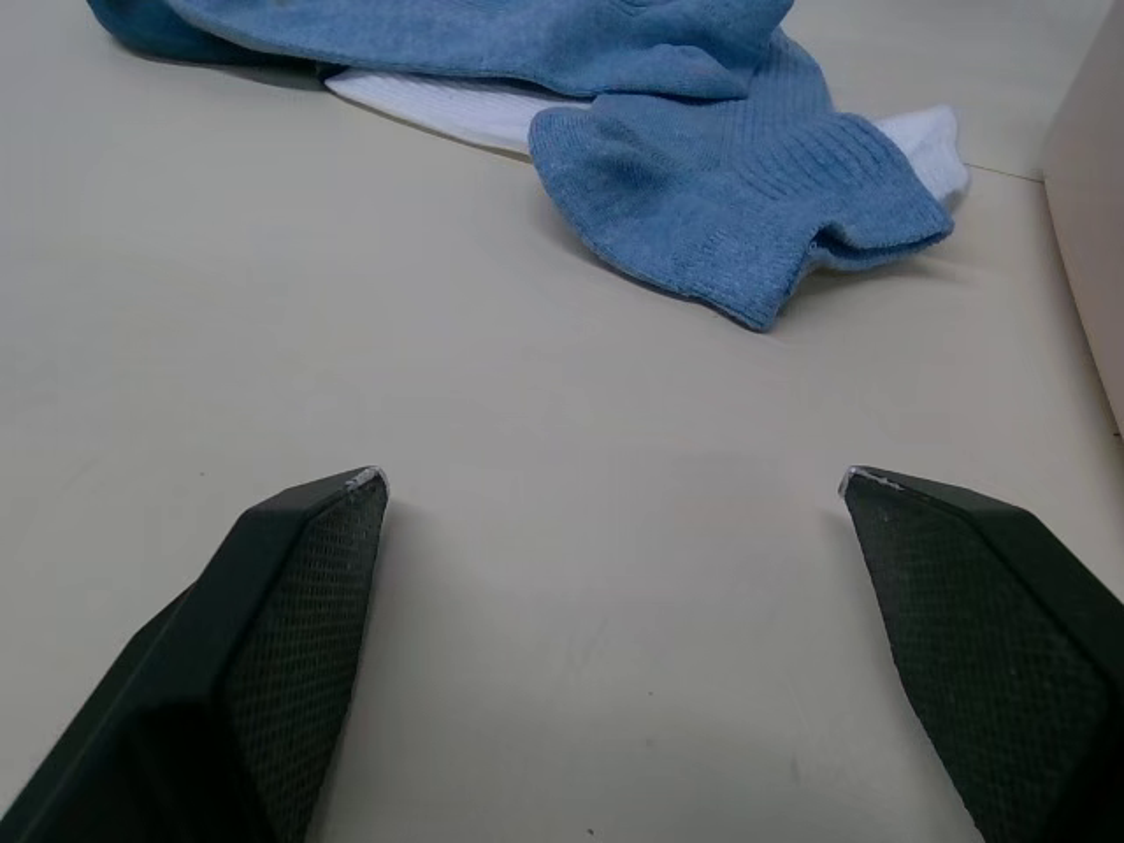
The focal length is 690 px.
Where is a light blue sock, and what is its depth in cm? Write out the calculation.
Pixel: (580, 48)
Edge pixels: (257, 49), (764, 49)
Apparent size = 764 - 257 = 507 px
Physical size ≈ 17.6 cm
Depth = focal length * physical size / apparent size = 690 * 17.6 / 507 = 24.0 cm
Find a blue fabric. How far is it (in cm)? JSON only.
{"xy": [712, 201], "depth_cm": 16.8}
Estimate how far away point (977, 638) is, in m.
0.071
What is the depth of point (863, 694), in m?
0.090
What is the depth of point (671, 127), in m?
0.201
